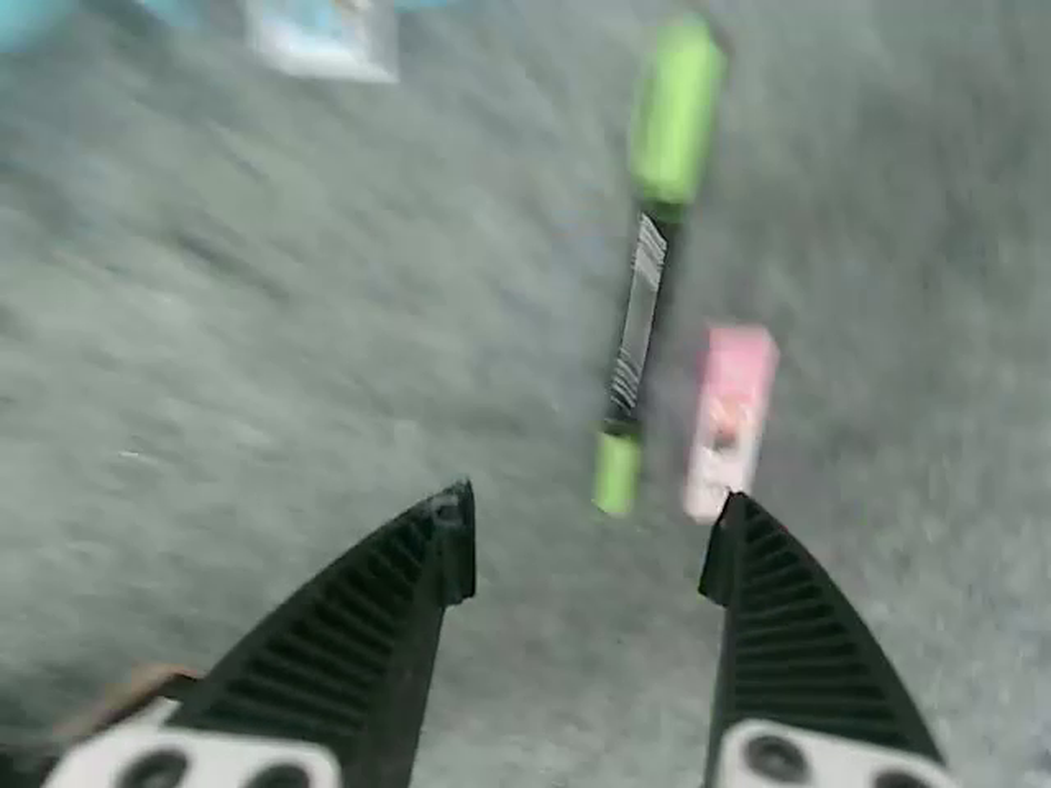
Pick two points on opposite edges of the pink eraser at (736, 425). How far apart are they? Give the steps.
Actual span ~ 1.9 cm
Endpoints: (695, 419), (762, 430)
Apparent span = sqrt((762 - 695)**2 + (430 - 419)**2) = 68 px
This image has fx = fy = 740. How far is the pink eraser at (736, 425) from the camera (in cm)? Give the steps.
Distance from the camera = focal length * actual span / apparent span = 740 * 1.9 / 68 = 20.7 cm
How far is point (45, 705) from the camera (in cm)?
25.9
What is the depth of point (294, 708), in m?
0.083
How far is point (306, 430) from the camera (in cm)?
22.7
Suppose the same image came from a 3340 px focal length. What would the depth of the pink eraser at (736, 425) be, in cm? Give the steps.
Distance from the camera = focal length * actual span / apparent span = 3340 * 1.9 / 68 = 93.3 cm
